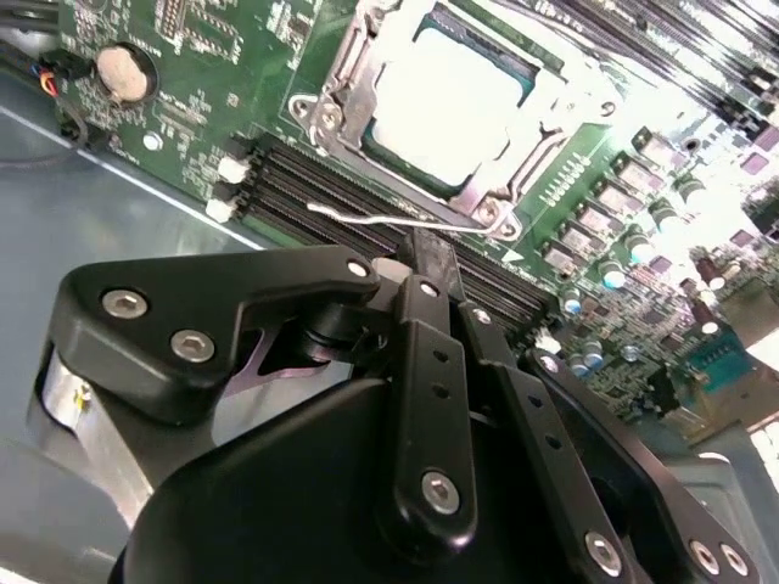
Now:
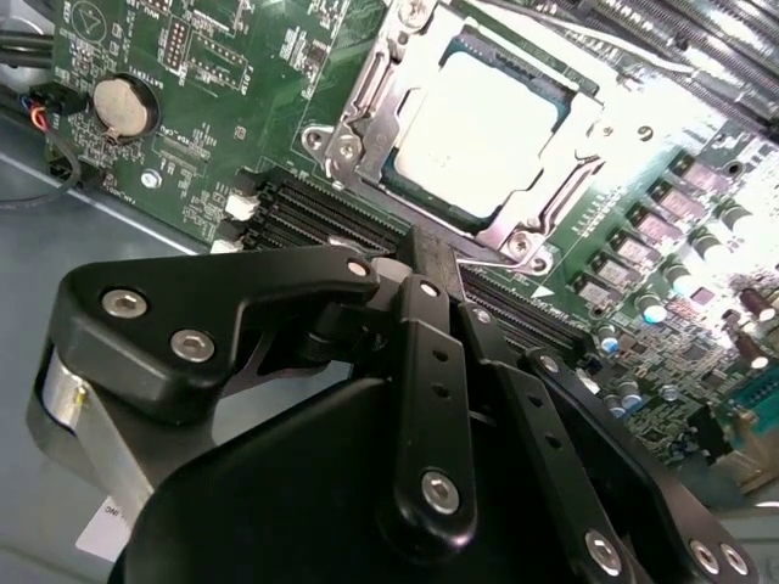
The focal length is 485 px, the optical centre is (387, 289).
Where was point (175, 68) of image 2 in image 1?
[171, 38]
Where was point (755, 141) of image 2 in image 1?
[710, 119]
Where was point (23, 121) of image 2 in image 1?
[33, 82]
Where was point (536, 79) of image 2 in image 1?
[504, 56]
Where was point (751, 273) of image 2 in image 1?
[707, 244]
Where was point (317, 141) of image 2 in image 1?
[303, 110]
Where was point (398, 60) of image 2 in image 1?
[375, 34]
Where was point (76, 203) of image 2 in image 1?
[84, 163]
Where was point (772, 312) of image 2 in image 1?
[721, 280]
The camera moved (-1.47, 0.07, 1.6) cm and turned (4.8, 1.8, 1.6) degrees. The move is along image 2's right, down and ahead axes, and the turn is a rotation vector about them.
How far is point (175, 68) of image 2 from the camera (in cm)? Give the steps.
Same point in image 1: (171, 38)
Lens distortion: small
Without the rotation = (171, 38) rotated by (-4.8, -1.8, -1.6) degrees = (155, 90)
Parallax in y = 90 - 68 = 22 px
Pixels from centre = 90 - 289 = -199 px
Depth = (focal length * move down - pixels from centre * move ahead) / parallax = (485 * 0.07 - (-199) * 1.6) / 22 = (33.95 - (-318.4)) / 22 = 352.35 / 22 = 16.0 cm
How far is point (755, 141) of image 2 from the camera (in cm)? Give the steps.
Same point in image 1: (710, 119)
Lens distortion: small
Without the rotation = (710, 119) rotated by (-4.8, -1.8, -1.6) degrees = (677, 158)
Parallax in x = 677 - 755 = -78 px
Pixels from centre = 677 - 387 = 290 px
Depth = (focal length * move right - pixels from centre * move ahead) / parallax = (485 * (-1.47) - 290 * 1.6) / (-78) = (-712.95 - 464) / (-78) = -1176.95 / (-78) = 15.1 cm
